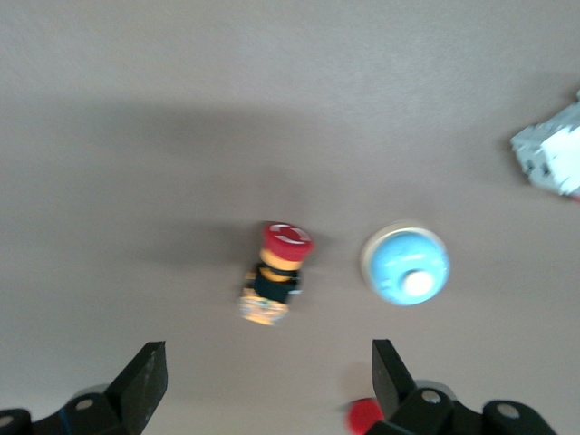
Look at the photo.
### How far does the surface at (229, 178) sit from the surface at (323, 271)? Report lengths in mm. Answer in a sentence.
The direct distance between the surface at (323, 271) and the surface at (229, 178) works out to 108 mm.

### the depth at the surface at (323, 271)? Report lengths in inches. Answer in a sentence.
From the viewpoint of this photo, the surface at (323, 271) is 11.5 in away.

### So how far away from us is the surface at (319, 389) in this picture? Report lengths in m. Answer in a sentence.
In camera coordinates, the surface at (319, 389) has a depth of 0.330 m.

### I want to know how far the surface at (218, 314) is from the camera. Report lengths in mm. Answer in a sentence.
The range from the camera to the surface at (218, 314) is 305 mm.

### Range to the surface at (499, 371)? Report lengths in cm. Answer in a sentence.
In this image, the depth of the surface at (499, 371) is roughly 32.5 cm.

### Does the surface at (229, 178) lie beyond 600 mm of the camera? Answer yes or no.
no

